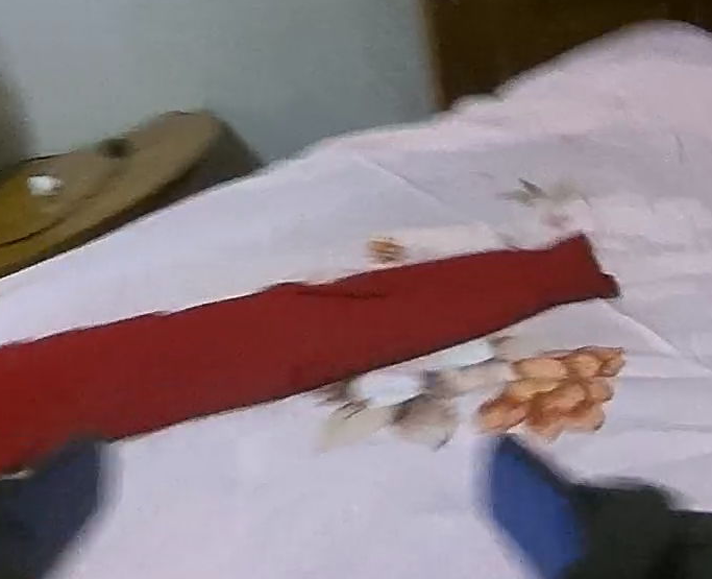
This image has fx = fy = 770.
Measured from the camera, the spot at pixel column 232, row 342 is 46.3 cm away.
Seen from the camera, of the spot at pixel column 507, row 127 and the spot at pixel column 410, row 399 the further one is the spot at pixel column 507, row 127.
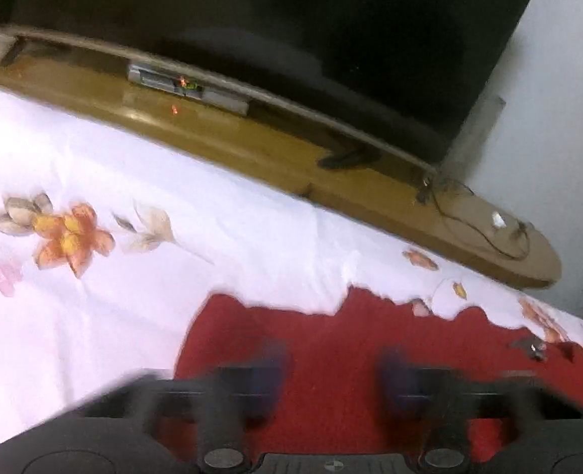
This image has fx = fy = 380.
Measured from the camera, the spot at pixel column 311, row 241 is 25.6 cm away.
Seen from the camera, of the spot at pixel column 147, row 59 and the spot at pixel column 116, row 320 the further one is the spot at pixel column 147, row 59.
